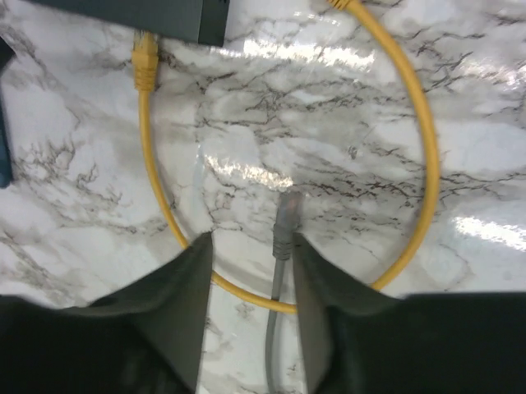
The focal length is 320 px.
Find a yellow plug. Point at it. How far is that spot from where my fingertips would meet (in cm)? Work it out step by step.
Where the fingertips would meet: at (251, 241), depth ≈ 14.9 cm
Yellow plug: at (145, 59), depth ≈ 18.7 cm
Ahead = object depth - fingertip depth = 18.7 - 14.9 = 3.8 cm
Right of the fingertips ≈ -6.4 cm
Down from the fingertips ≈ -10.1 cm
Distance = sqrt(ahead^2 + right^2 + down^2) = sqrt(3.8^2 + (-6.4)^2 + (-10.1)^2) = 12.5 cm
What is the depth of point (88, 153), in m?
0.255
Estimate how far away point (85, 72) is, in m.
0.230
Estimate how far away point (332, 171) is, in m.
0.181
